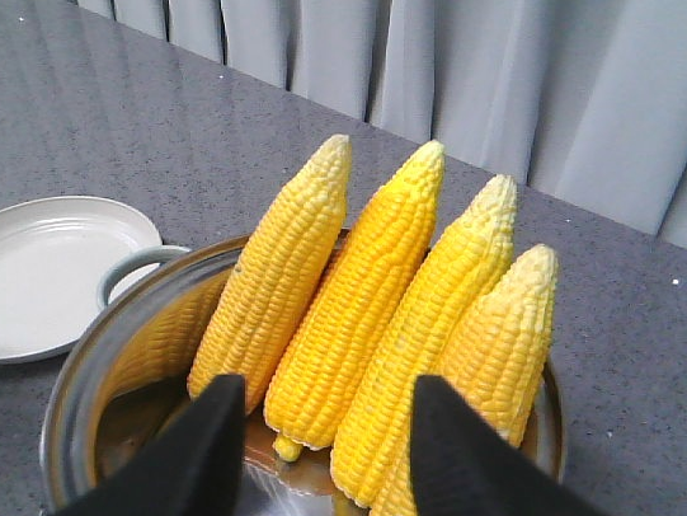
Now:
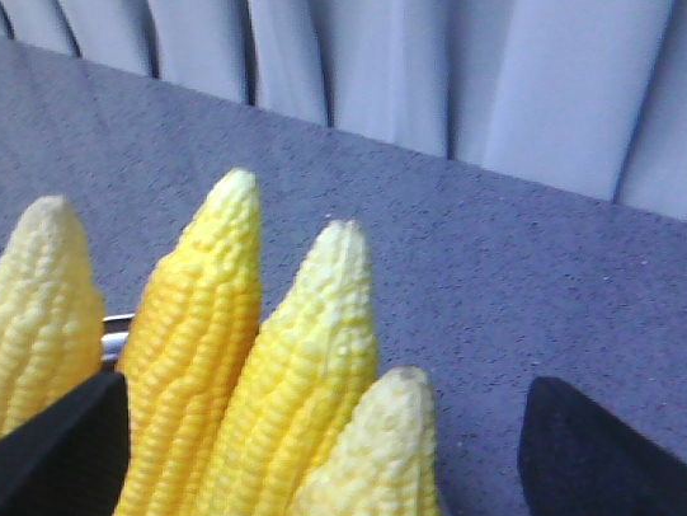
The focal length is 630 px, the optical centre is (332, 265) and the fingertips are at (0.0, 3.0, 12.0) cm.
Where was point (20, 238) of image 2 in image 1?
[323, 154]
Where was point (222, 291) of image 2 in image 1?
[420, 208]
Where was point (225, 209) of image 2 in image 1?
[427, 161]
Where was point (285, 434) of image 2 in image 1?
[459, 284]
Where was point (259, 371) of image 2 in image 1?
[446, 250]
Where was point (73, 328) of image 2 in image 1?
[336, 212]
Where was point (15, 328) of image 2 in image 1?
[311, 203]
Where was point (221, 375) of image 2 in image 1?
[411, 258]
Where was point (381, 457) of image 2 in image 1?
[530, 283]
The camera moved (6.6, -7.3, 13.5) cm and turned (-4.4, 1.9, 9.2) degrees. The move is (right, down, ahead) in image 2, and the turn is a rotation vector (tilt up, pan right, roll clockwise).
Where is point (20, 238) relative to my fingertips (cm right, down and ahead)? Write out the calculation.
Same point in image 1: (323, 154)
Lens distortion: small
With the camera's turn undone = (323, 154) rotated by (4.4, -1.9, -9.2) degrees = (280, 108)
Disparity in x = 280 - 20 = 260 px
Pixels from centre = 280 - 332 = -52 px
Depth = (focal length * move right - pixels from centre * move ahead) / disparity = (630 * 6.6 - (-52) * 13.5) / 260 = (4158 - (-702)) / 260 = 4860 / 260 = 18.7 cm
Right of the camera = (x - centre x) * depth / focal length = (20 - 332) * 18.7 / 630 = -9.3 cm
Down from the camera = (y - centre y) * depth / focal length = (238 - 265) * 18.7 / 630 = -0.8 cm
Offset = (right, down, depth) - fingertips = (-9.3, -0.8, 18.7) - (0.0, 3.0, 12.0) = (-9.3, -3.8, 6.7) cm
Between the fingers? no
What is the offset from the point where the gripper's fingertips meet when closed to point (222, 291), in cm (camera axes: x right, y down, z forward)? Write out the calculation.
Same point in image 1: (420, 208)
Lens distortion: small
With the camera's turn undone = (420, 208) rotated by (4.4, -1.9, -9.2) degrees = (386, 147)
Disparity in x = 386 - 222 = 164 px
Pixels from centre = 386 - 332 = 54 px
Depth = (focal length * move right - pixels from centre * move ahead) / disparity = (630 * 6.6 - 54 * 13.5) / 164 = (4158 - 729) / 164 = 3429 / 164 = 20.9 cm
Right of the camera = (x - centre x) * depth / focal length = (222 - 332) * 20.9 / 630 = -3.6 cm
Down from the camera = (y - centre y) * depth / focal length = (291 - 265) * 20.9 / 630 = 0.9 cm
Offset = (right, down, depth) - fingertips = (-3.6, 0.9, 20.9) - (0.0, 3.0, 12.0) = (-3.6, -2.1, 8.9) cm
Between the fingers? no
